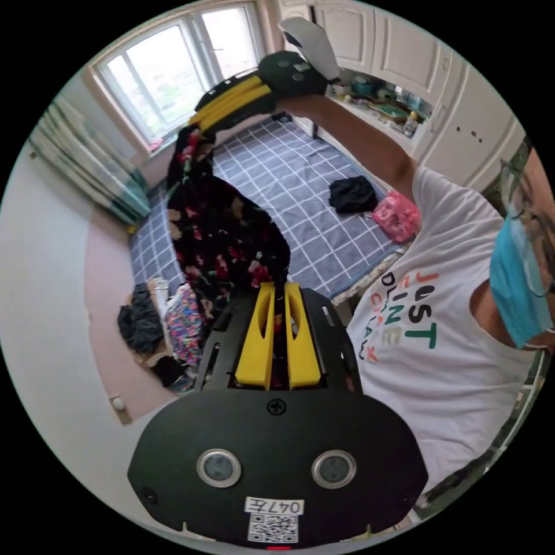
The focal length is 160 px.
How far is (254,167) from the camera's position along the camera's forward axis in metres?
1.298

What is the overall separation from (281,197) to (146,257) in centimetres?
134.1

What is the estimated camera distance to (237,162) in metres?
1.340

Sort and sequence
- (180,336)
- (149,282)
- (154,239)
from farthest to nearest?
(154,239), (149,282), (180,336)

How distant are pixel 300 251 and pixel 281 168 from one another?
2.784ft

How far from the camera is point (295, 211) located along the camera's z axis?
3.809 ft

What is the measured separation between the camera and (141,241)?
1257 millimetres

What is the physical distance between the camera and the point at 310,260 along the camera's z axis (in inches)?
42.37

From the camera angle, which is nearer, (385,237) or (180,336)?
(180,336)

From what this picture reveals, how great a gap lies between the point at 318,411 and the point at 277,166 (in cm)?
166.0

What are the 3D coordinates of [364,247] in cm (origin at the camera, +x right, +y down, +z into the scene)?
(60.0, -24.7, 105.6)

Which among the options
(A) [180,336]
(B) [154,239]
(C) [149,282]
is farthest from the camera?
(B) [154,239]

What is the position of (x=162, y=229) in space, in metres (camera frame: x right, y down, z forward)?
(-1.111, -0.496, 1.254)

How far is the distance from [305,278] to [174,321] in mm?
860

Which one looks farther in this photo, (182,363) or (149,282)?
(149,282)

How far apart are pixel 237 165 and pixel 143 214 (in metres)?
1.124

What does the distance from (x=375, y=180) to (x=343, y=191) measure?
0.364m

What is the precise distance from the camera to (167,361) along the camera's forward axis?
2.947 ft

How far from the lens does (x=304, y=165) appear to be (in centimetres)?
125.0

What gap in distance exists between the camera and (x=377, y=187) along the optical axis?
108.1 cm

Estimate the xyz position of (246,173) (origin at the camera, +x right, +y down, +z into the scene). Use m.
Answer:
(-0.312, -1.002, 1.291)

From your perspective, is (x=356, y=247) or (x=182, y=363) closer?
(x=182, y=363)

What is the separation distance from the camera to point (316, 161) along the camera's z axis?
125.0 cm
